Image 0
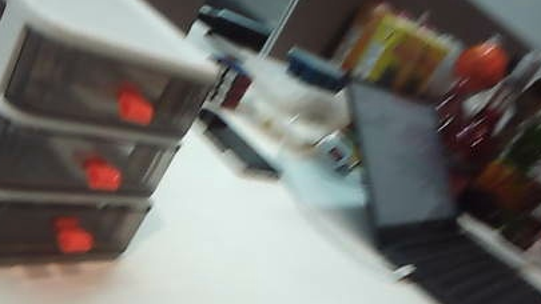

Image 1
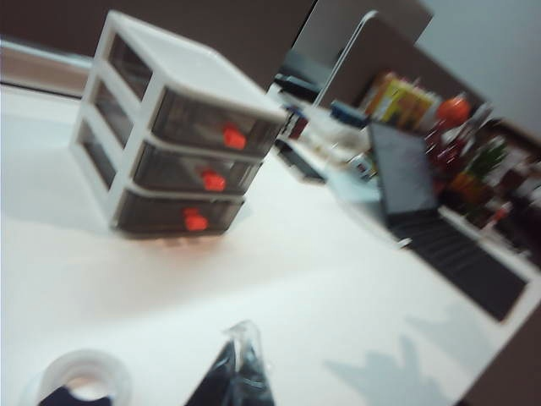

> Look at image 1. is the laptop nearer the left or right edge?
right
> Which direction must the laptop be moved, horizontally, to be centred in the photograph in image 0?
left
